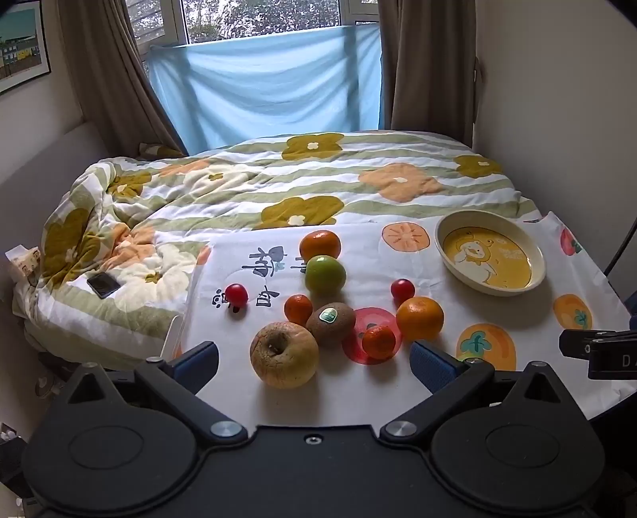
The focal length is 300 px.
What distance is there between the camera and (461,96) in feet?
4.18

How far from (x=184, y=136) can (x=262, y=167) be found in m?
0.80

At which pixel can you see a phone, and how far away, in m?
[104,284], 0.763 m

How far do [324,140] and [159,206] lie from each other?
0.78 meters

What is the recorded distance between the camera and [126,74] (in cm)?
110.9

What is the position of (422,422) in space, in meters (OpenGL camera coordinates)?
(0.027, -0.036, -0.063)

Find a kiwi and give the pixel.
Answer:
[331, 324]

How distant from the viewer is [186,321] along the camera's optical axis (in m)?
0.39

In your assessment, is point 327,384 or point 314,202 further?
point 314,202

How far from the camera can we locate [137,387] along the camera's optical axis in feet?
0.27

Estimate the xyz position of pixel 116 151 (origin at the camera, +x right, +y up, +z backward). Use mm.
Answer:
(-1207, 766, -1411)

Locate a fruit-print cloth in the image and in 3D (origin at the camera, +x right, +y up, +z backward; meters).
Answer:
[358, 391], at (0.051, -0.129, -0.314)

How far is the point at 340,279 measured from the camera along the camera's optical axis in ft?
1.31

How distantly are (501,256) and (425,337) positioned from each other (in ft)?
0.79

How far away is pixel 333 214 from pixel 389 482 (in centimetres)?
86.8

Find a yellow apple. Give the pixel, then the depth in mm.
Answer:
(284, 356), 291 mm

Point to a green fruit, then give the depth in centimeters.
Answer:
(325, 274), 39.1 centimeters

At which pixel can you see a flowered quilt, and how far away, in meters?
[279, 179], 1.097 meters

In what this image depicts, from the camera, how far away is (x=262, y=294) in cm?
43.0

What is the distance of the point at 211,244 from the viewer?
524 millimetres

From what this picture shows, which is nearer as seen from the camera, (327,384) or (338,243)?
(327,384)

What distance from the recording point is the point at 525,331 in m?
0.34
